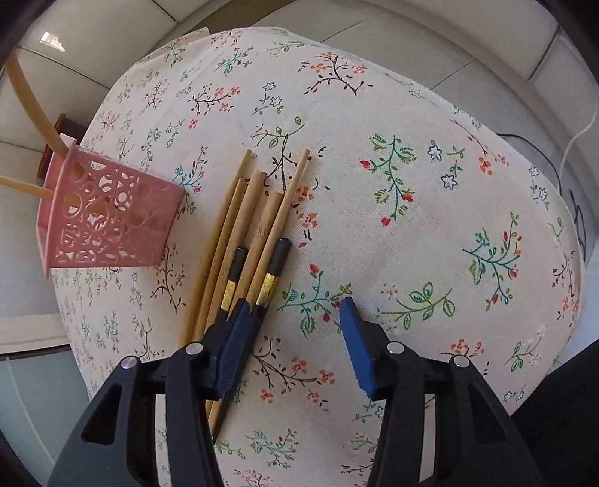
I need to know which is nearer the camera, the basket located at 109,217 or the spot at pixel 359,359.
the spot at pixel 359,359
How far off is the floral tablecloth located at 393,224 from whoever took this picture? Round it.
11 centimeters
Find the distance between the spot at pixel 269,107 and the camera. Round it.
14 centimeters
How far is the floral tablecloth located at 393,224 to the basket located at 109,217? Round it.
16 centimeters
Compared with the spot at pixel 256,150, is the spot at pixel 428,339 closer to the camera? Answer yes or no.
yes
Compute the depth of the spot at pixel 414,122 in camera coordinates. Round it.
11 centimeters
